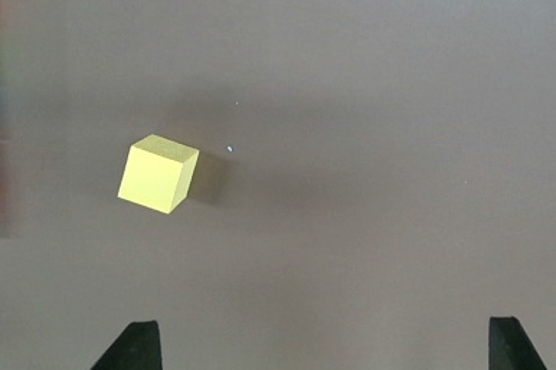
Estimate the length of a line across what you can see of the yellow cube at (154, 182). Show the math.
True size ~ 8.0 cm
Opposite edges: (147, 206), (169, 140)
Size in the image = sqrt((169 - 147)**2 + (206 - 140)**2) = 70 px
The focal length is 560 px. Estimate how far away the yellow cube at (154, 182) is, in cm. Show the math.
Depth = focal length * true size / size in the image = 560 * 8.0 / 70 = 64.0 cm
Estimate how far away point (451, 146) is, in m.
0.648
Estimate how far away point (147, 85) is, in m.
0.647
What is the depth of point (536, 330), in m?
0.691
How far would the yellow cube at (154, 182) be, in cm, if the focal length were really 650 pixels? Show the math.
Depth = focal length * true size / size in the image = 650 * 8.0 / 70 = 74.3 cm
